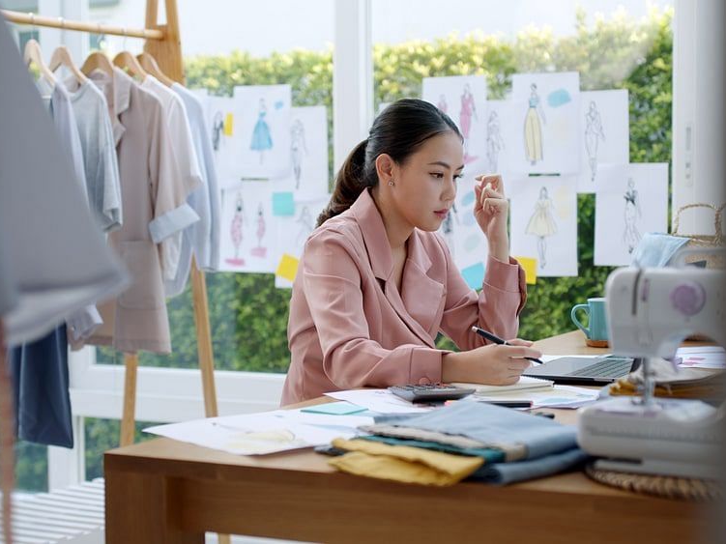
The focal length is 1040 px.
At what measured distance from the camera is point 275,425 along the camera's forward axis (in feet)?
4.66

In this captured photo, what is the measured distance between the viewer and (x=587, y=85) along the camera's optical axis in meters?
3.41

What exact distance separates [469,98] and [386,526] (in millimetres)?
2557

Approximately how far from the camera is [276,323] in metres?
3.84

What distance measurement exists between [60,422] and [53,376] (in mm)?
141

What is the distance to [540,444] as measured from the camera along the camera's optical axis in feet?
3.78

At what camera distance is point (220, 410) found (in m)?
3.86

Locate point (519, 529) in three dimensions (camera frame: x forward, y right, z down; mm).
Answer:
(1110, 169, 278)

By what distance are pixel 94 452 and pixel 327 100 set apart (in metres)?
1.74

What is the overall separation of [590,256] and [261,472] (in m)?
2.43

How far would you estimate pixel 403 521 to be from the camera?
1164 mm

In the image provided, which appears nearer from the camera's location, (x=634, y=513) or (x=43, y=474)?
(x=634, y=513)

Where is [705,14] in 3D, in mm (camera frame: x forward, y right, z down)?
(3246, 1083, -814)

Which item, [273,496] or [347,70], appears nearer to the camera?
[273,496]

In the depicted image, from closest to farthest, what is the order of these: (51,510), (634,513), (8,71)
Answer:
(8,71), (634,513), (51,510)

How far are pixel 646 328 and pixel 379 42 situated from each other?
267cm

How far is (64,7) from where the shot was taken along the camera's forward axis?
13.3 ft

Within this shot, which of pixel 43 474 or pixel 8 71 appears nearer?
pixel 8 71

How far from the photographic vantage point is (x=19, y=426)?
10.4 ft

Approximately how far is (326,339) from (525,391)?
455 mm

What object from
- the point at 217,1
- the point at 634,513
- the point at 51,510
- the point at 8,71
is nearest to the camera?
the point at 8,71

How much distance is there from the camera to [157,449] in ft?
4.26

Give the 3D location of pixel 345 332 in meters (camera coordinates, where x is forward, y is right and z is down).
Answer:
(2.02, -0.03, 0.12)
